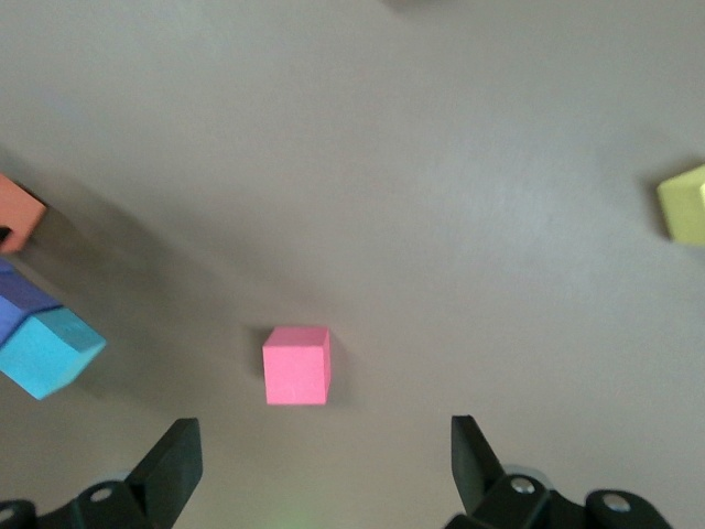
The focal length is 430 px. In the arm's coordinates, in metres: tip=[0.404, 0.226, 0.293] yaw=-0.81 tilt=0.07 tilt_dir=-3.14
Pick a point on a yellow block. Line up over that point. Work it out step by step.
Yellow block: pixel (681, 193)
Spot straight below the gripper: (355, 276)
Error right in the picture ≈ 0.316 m
Error up in the picture ≈ 0.083 m
Picture right, in the arm's axes = (cos(yaw), sin(yaw)) = (cos(-0.81), sin(-0.81)) = (0.689, -0.724)
Picture up, in the arm's axes = (-sin(yaw), cos(yaw)) = (0.724, 0.689)
Move = error right · picture right + error up · picture up = 0.316 · (0.689, -0.724) + 0.083 · (0.724, 0.689) = (0.278, -0.172) m
Goal = tip + move = (0.404, 0.226) + (0.278, -0.172) = (0.682, 0.054) m
Length of the move = √(0.278² + (-0.172)²) = 0.327 m
Lined up before moving (within 0.02 m)? 0.327 ≥ 0.02, so no
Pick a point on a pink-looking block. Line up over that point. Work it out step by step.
Pink-looking block: pixel (297, 352)
Spot straight below the gripper: (355, 276)
Error right in the picture ≈ -0.054 m
Error up in the picture ≈ -0.063 m
Picture right, in the arm's axes = (cos(yaw), sin(yaw)) = (cos(-0.81), sin(-0.81)) = (0.689, -0.724)
Picture up, in the arm's axes = (-sin(yaw), cos(yaw)) = (0.724, 0.689)
Move = error right · picture right + error up · picture up = -0.054 · (0.689, -0.724) + (-0.063) · (0.724, 0.689) = (-0.083, -0.004) m
Goal = tip + move = (0.404, 0.226) + (-0.083, -0.004) = (0.321, 0.222) m
Length of the move = √((-0.083)² + (-0.004)²) = 0.083 m
Lined up before moving (within 0.02 m)? 0.083 ≥ 0.02, so no
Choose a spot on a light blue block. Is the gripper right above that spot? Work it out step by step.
Light blue block: pixel (52, 346)
Spot straight below the gripper: (355, 276)
Error right in the picture ≈ -0.294 m
Error up in the picture ≈ -0.056 m
Picture right, in the arm's axes = (cos(yaw), sin(yaw)) = (cos(-0.81), sin(-0.81)) = (0.689, -0.724)
Picture up, in the arm's axes = (-sin(yaw), cos(yaw)) = (0.724, 0.689)
Move = error right · picture right + error up · picture up = -0.294 · (0.689, -0.724) + (-0.056) · (0.724, 0.689) = (-0.243, 0.174) m
Goal = tip + move = (0.404, 0.226) + (-0.243, 0.174) = (0.161, 0.400) m
Length of the move = √((-0.243)² + 0.174²) = 0.299 m
Lined up (within 0.02 m)? 0.299 ≥ 0.02, so no
